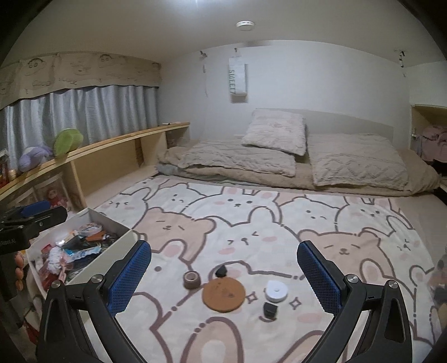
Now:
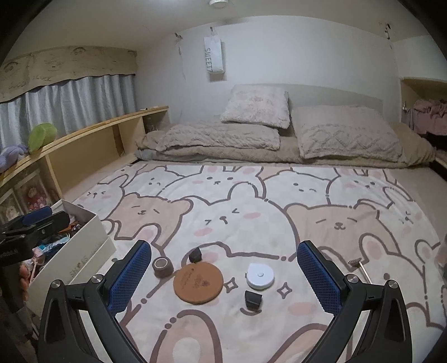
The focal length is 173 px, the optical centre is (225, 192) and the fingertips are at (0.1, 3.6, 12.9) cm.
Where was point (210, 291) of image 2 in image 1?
[234, 302]
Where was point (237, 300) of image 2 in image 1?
[257, 310]
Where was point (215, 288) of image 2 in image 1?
[239, 299]
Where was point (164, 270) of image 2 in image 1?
[194, 283]
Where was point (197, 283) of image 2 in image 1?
[223, 295]
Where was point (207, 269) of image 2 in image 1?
[232, 283]
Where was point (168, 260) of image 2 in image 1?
[198, 274]
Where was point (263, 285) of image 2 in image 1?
[278, 298]
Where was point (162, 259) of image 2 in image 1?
[192, 273]
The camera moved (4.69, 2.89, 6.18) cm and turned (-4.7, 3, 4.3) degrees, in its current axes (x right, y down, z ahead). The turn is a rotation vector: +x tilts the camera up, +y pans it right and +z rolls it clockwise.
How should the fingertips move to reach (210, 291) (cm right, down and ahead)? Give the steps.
In image 1: (234, 302)
Lens distortion: too large to triangulate
Depth ≈ 27.0 cm
Right of the camera ≈ -2.7 cm
Down from the camera ≈ 17.8 cm
Offset = (right, down, depth) - fingertips = (-2.7, 17.8, 27.0) - (0.1, 3.6, 12.9) = (-2.8, 14.2, 14.1) cm
Between the fingers? no
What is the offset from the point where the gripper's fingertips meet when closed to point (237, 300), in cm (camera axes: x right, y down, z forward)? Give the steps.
In image 1: (257, 310)
Lens distortion: too large to triangulate
Depth ≈ 25.6 cm
Right of the camera ≈ 2.2 cm
Down from the camera ≈ 18.8 cm
Offset = (right, down, depth) - fingertips = (2.2, 18.8, 25.6) - (0.1, 3.6, 12.9) = (2.1, 15.2, 12.7) cm
Between the fingers? no
